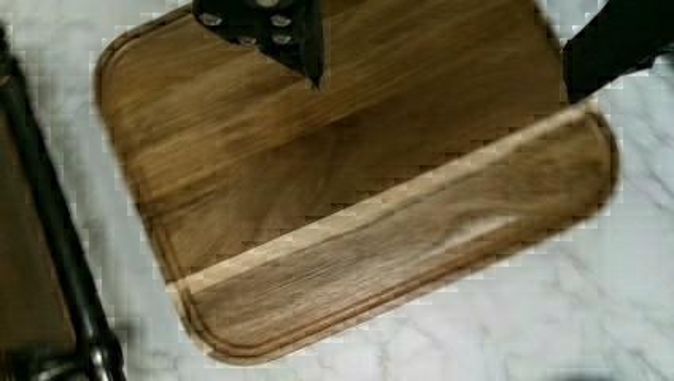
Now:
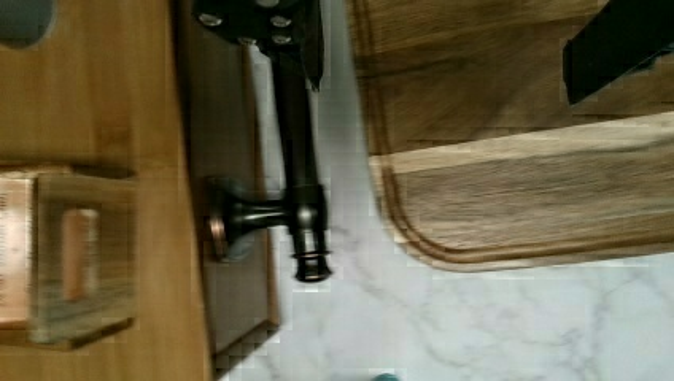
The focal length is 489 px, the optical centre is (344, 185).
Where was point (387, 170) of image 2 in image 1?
[184, 292]
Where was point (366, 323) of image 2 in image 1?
out of view
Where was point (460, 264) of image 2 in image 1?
[261, 356]
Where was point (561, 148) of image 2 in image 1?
[316, 239]
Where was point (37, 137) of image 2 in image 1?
out of view
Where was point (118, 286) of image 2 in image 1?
out of view
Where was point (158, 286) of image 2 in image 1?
out of view
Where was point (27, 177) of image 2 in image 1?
out of view
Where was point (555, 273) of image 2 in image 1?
[341, 339]
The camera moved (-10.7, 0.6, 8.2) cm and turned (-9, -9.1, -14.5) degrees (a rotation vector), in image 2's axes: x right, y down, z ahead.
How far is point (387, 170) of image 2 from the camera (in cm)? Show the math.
Same point in image 1: (184, 292)
Lens distortion: small
Without the rotation = (184, 292) rotated by (9, 9.1, 14.5) degrees = (257, 180)
Shift in x = 257 - 387 = -130 px
Pixels from centre = 257 - 344 = -87 px
Depth = (focal length * move right - pixels from centre * move ahead) / shift = (489 * (-10.7) - (-87) * 8.2) / (-130) = (-5232.3 - (-713.4)) / (-130) = -4518.9 / (-130) = 34.8 cm
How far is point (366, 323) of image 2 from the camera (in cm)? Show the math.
Same point in image 1: out of view, so can't triangulate
Estimated depth ≈ 36.5 cm
